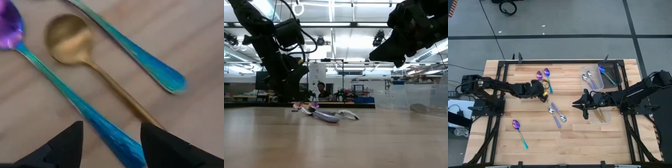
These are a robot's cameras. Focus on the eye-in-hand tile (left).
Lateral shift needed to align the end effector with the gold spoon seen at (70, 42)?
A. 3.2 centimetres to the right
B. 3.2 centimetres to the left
B
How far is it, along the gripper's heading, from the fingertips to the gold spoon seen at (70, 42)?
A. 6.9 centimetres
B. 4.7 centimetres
B
